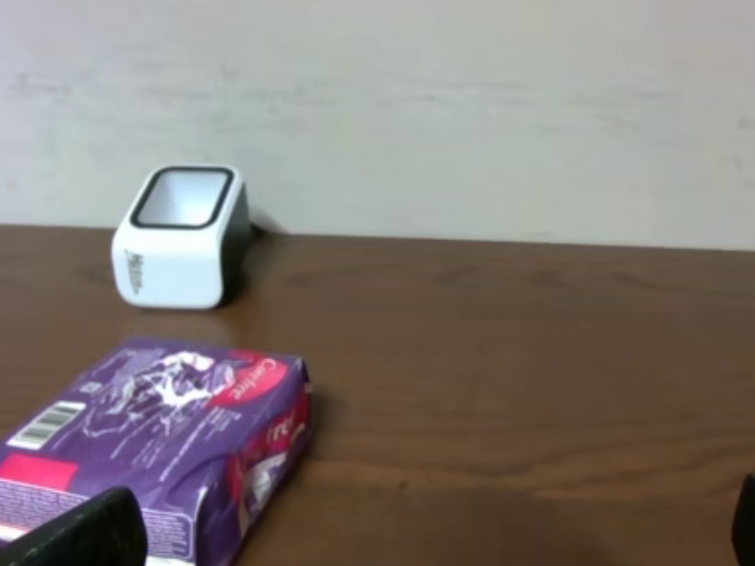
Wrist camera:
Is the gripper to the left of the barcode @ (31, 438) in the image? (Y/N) N
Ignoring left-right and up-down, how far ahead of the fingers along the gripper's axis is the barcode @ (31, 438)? 5.7in ahead.
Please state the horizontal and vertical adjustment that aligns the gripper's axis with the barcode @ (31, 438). The gripper should go 7.2in to the left and 3.4in down.
